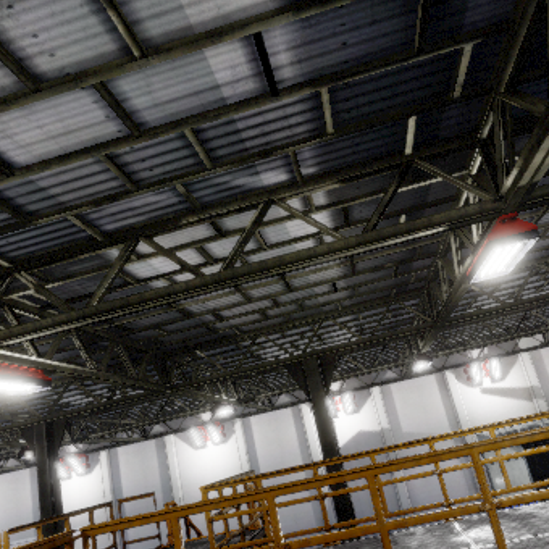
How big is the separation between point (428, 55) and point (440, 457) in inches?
151

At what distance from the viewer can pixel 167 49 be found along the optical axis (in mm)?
4356

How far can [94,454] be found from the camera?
29.8m

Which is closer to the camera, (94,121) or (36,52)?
(36,52)

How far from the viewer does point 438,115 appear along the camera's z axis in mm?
6198

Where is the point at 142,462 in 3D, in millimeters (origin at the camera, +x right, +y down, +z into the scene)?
(-7515, 10825, 29091)

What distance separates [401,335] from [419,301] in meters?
2.24

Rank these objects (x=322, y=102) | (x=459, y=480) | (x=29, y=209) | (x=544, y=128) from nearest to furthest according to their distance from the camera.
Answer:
(x=544, y=128), (x=322, y=102), (x=29, y=209), (x=459, y=480)

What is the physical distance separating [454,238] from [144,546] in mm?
26232

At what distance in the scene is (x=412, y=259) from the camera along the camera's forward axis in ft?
36.8

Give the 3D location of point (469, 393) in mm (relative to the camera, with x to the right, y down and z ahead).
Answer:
(10336, 6367, 26916)

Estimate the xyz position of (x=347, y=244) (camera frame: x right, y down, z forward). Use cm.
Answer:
(93, -36, 657)

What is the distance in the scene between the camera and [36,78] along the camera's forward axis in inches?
174

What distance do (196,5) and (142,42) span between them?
1.80ft

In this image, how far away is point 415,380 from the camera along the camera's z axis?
27626mm

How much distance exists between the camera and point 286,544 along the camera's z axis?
15.7ft

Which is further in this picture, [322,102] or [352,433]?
[352,433]

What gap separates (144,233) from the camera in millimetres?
7118

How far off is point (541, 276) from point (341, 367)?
39.7ft

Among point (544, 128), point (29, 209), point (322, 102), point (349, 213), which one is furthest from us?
point (349, 213)

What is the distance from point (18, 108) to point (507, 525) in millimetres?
7728

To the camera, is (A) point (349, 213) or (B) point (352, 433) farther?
(B) point (352, 433)

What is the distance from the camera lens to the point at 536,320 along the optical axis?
24.7 metres
